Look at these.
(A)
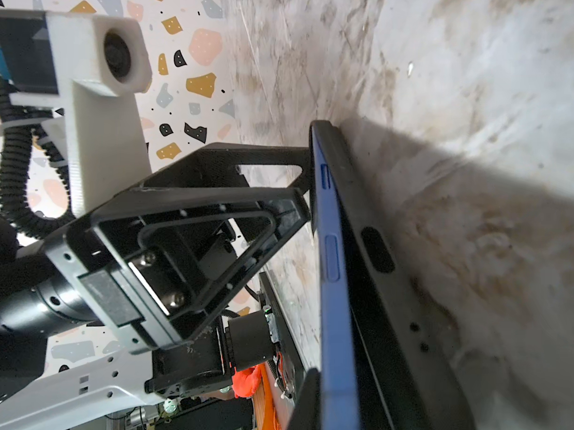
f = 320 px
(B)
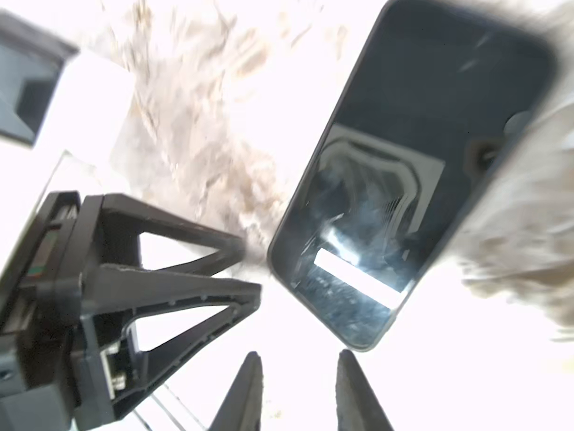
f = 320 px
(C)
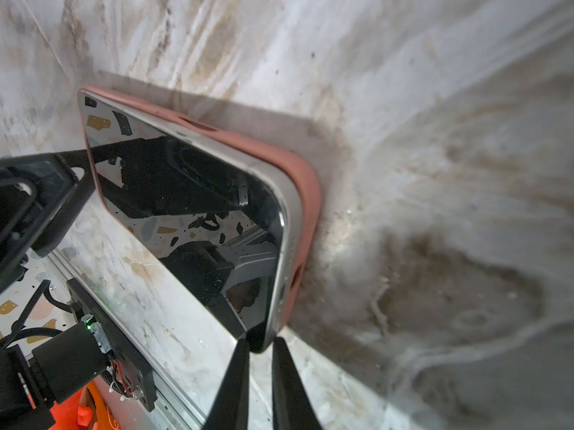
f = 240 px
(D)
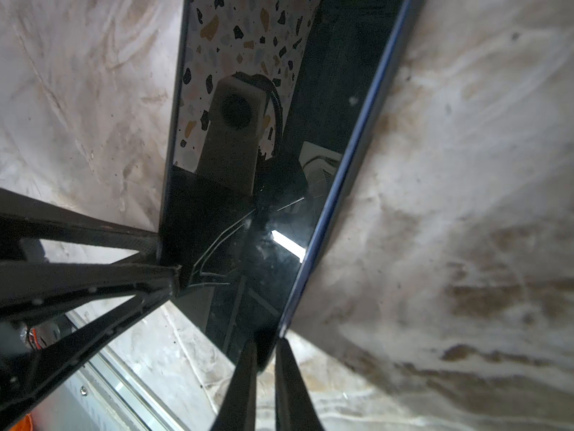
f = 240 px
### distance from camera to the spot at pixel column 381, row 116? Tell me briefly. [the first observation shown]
Approximately 12.1 cm.

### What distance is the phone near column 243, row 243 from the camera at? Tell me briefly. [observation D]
Around 9.5 cm.

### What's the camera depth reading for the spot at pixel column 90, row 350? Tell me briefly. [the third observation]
Its depth is about 25.0 cm.

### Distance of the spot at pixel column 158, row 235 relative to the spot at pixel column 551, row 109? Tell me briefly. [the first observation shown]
It's about 14.1 cm.

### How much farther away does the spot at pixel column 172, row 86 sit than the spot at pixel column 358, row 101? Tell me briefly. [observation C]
3.3 cm, approximately.

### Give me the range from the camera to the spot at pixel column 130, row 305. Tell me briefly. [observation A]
Around 15.2 cm.

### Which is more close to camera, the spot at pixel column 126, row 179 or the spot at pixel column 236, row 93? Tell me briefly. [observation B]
The spot at pixel column 236, row 93.

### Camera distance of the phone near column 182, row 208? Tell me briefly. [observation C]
The camera is 9.4 cm from the phone near column 182, row 208.

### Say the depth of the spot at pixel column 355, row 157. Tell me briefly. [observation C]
Roughly 6.9 cm.

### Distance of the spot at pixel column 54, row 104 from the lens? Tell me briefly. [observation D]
14.6 cm, roughly.

